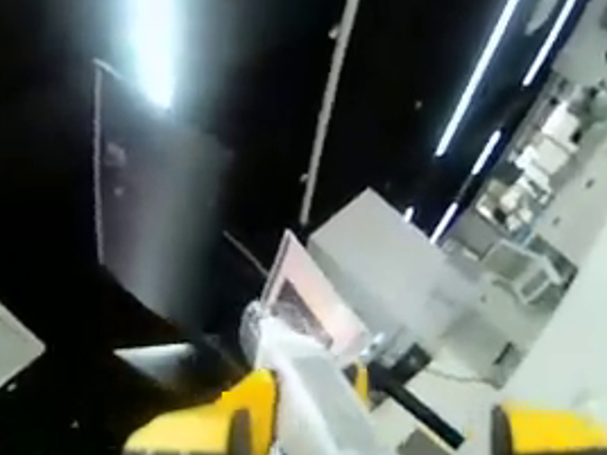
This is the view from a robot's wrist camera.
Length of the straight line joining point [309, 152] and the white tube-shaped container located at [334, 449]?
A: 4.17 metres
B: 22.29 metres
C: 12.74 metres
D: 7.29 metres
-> A
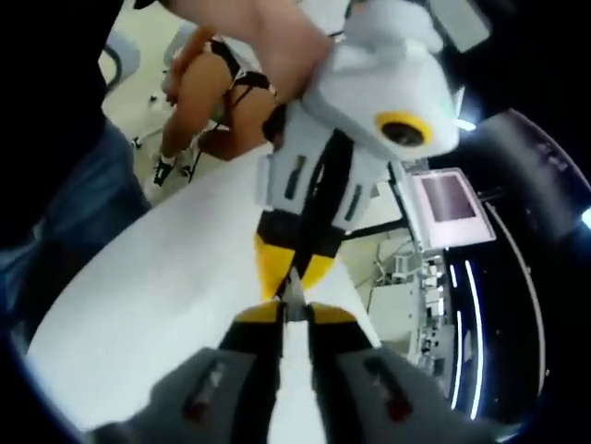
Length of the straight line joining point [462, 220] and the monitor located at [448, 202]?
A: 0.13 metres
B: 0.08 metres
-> B
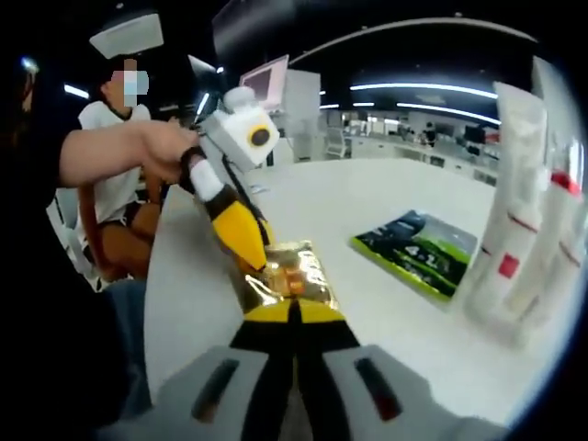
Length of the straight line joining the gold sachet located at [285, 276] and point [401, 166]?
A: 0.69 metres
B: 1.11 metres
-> A
